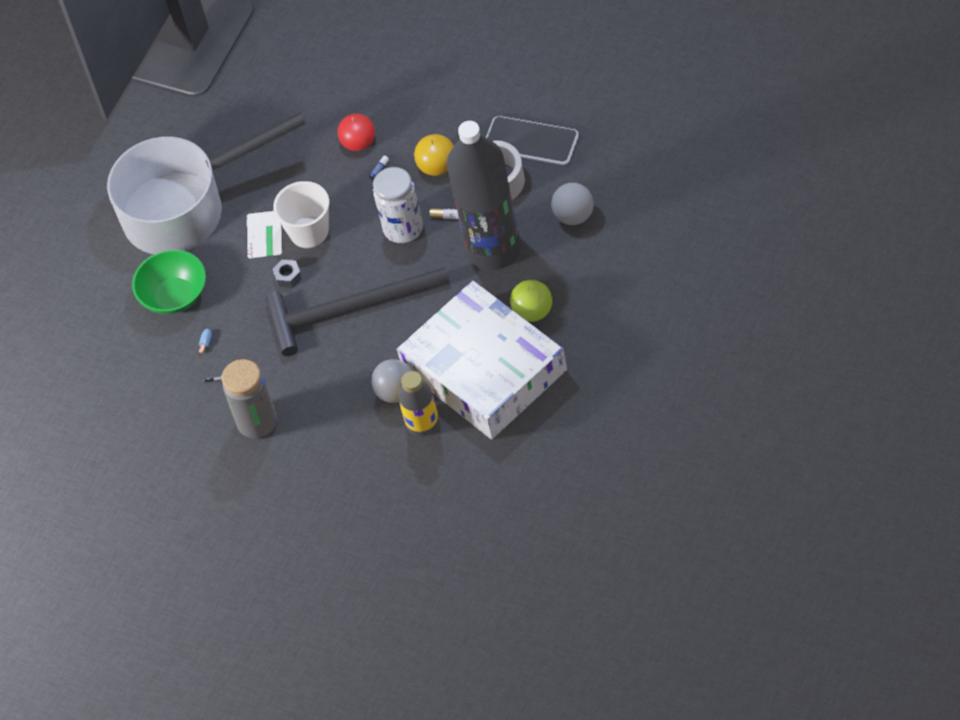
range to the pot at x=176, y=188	16.4 feet.
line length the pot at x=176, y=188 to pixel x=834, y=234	3.5 feet.
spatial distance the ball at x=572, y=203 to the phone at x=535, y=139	0.6 feet.
